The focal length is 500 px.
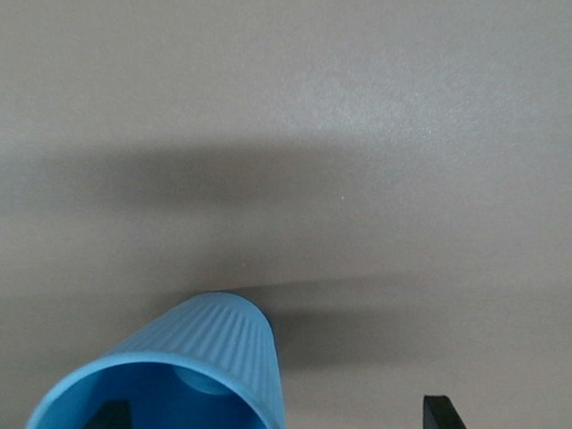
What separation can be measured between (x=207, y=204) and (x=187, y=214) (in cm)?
1.1

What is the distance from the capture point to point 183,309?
0.717 feet

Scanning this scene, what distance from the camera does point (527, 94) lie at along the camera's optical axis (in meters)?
0.226

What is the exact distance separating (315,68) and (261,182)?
59mm

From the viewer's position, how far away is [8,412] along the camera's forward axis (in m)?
0.265

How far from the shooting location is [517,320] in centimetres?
24.3

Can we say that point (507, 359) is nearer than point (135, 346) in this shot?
No

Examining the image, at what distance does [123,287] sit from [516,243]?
19.6cm

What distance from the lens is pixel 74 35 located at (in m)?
0.234

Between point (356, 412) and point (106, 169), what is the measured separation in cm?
17.6

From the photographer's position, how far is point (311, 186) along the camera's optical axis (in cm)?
23.9

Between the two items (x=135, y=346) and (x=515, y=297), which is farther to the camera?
(x=515, y=297)

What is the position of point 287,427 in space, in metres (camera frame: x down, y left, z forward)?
(0.112, -0.001, 0.258)

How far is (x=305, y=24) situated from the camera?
0.227 meters

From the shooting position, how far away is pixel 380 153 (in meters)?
0.234

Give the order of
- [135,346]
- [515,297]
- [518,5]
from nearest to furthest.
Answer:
[135,346]
[518,5]
[515,297]

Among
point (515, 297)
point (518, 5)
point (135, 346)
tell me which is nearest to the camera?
point (135, 346)

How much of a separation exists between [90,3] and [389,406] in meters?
0.244

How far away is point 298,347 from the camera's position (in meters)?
0.252

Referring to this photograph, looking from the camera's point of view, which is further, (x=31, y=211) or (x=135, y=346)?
(x=31, y=211)

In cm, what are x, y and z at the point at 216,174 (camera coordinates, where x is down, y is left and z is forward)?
(-1.9, 3.3, 24.0)

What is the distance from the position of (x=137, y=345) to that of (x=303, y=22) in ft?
0.518

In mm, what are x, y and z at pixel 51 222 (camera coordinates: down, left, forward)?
(4, 115, 248)
